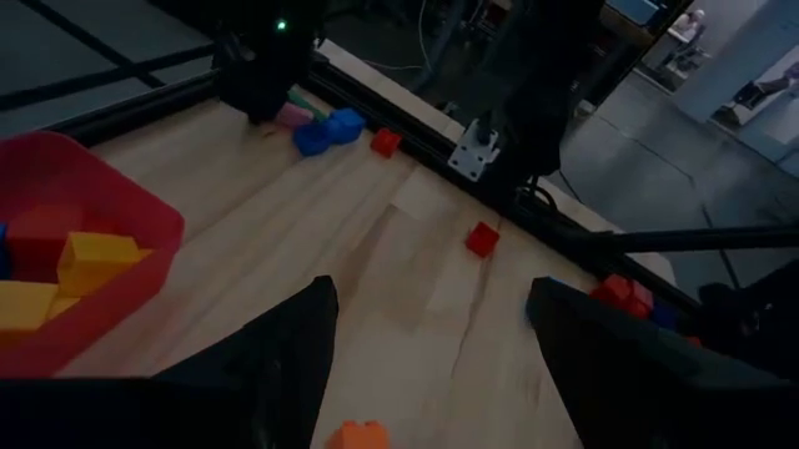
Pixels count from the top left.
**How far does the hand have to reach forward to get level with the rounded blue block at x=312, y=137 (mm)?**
Looks like 394 mm.

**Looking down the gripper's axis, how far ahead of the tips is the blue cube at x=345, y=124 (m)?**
0.433 m in the pointing direction.

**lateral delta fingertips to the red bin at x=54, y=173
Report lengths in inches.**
Close to 10.3 in left.

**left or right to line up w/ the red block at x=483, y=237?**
Right, judging by the image.

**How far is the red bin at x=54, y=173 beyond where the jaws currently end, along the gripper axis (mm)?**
Something like 185 mm.

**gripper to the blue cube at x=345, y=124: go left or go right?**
Left.

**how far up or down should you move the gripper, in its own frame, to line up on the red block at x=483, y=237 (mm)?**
You'd move 125 mm down.

